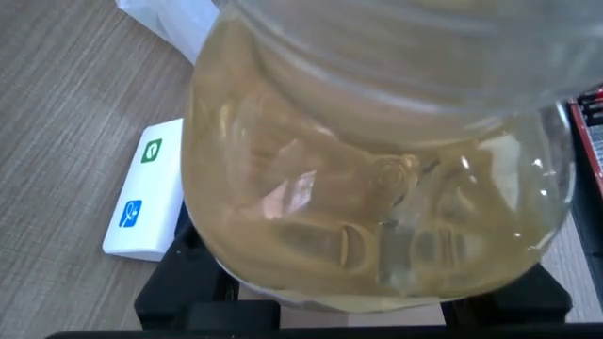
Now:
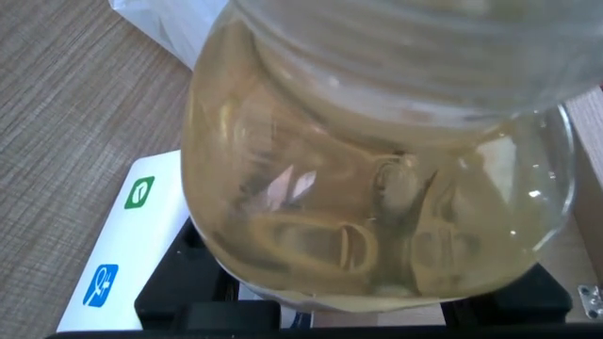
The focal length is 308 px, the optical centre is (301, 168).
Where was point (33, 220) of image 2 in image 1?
[79, 171]
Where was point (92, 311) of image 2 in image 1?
[126, 230]
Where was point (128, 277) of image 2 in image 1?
[149, 206]
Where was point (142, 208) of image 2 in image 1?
[155, 162]
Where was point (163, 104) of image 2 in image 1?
[163, 84]
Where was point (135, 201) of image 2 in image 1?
[149, 157]
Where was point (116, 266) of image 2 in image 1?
[140, 201]
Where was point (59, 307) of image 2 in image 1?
[102, 231]
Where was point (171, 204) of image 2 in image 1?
[176, 157]
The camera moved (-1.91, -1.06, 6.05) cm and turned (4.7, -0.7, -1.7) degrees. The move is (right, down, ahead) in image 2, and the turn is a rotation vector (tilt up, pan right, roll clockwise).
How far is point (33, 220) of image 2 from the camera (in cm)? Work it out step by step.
Match in image 1: (79, 171)
Lens distortion: small
Without the rotation = (79, 171) rotated by (-4.7, 0.7, 1.7) degrees = (84, 190)
Shift in x = 84 - 33 = 51 px
Pixels from centre = 84 - 301 = -217 px
Depth = (focal length * move right - pixels from centre * move ahead) / shift = (308 * (-1.91) - (-217) * 6.05) / 51 = (-588.28 - (-1312.85)) / 51 = 724.57 / 51 = 14.2 cm
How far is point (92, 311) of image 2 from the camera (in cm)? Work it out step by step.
Match in image 1: (126, 230)
Lens distortion: small
Without the rotation = (126, 230) rotated by (-4.7, 0.7, 1.7) degrees = (125, 251)
Shift in y = 251 - 311 = -60 px
Pixels from centre = 251 - 168 = 83 px
Depth = (focal length * move down - pixels from centre * move ahead) / shift = (308 * (-1.06) - 83 * 6.05) / (-60) = (-326.48 - 502.15) / (-60) = -828.63 / (-60) = 13.8 cm
